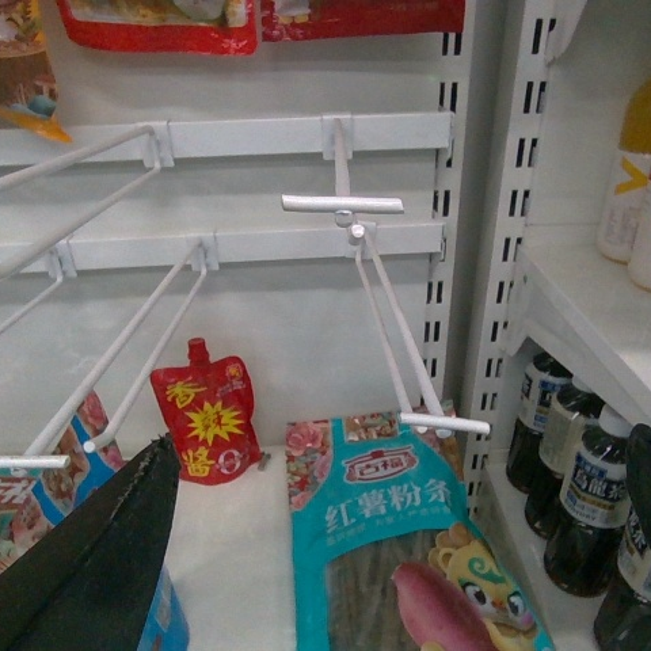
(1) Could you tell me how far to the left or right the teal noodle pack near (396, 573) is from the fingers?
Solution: 3.3 centimetres right
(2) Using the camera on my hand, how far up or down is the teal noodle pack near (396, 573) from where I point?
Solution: 32.8 centimetres down
